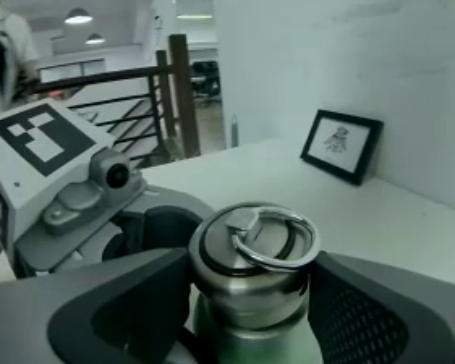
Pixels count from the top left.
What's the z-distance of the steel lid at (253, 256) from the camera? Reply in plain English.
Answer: The steel lid at (253, 256) sits about 9.6 cm away.
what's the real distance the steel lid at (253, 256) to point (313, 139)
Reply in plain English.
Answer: Straight line: 42.2 cm.
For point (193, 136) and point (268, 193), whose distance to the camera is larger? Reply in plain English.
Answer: That would be point (193, 136).
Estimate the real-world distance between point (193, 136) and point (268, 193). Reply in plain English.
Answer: Approximately 215.1 cm.
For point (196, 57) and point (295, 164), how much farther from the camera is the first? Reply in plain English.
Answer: 463.4 cm.
